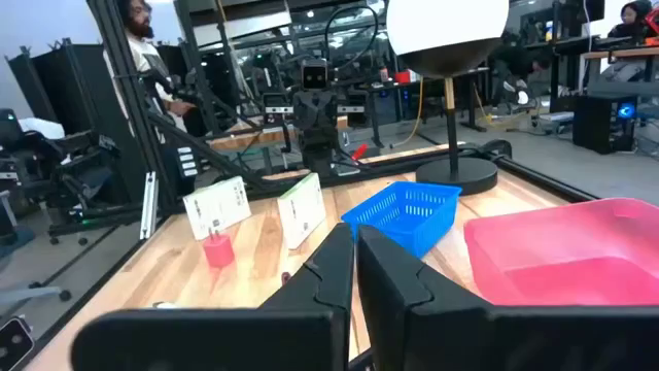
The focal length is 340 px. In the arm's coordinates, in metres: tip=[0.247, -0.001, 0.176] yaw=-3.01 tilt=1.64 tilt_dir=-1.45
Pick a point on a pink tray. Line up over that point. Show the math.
Pink tray: at (566, 256)
Where the gripper would land: below the picture
Gap right in the picture ≈ 0.226 m
Gap up in the picture ≈ 0.238 m
Picture right, in the arm's axes = (cos(yaw), sin(yaw)) = (cos(-3.01), sin(-3.01)) = (-0.991, -0.131)
Picture up, in the arm's axes = (-sin(yaw), cos(yaw)) = (0.131, -0.991)
Move = gap right × picture right + gap up × picture up = 0.226 × (-0.991, -0.131) + 0.238 × (0.131, -0.991) = (-0.193, -0.265) m
Goal = tip + move = (0.247, -0.001) + (-0.193, -0.265) = (0.054, -0.266) m
Distance to move = √((-0.193)² + (-0.265)²) = 0.328 m
Already lined up (within 0.02 m)? 0.328 ≥ 0.02, so no
